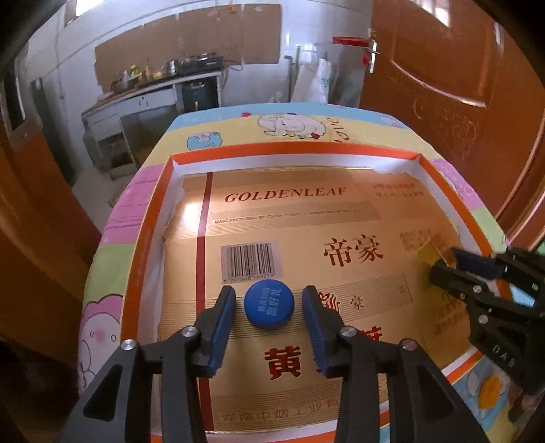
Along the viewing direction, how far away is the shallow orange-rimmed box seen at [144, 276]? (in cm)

11.5

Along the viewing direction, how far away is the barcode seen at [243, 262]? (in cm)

13.8

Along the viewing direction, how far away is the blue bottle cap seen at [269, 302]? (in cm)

10.9

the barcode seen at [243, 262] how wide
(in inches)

1.4

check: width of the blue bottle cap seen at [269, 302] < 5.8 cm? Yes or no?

yes

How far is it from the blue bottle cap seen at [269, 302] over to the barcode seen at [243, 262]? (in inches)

1.5

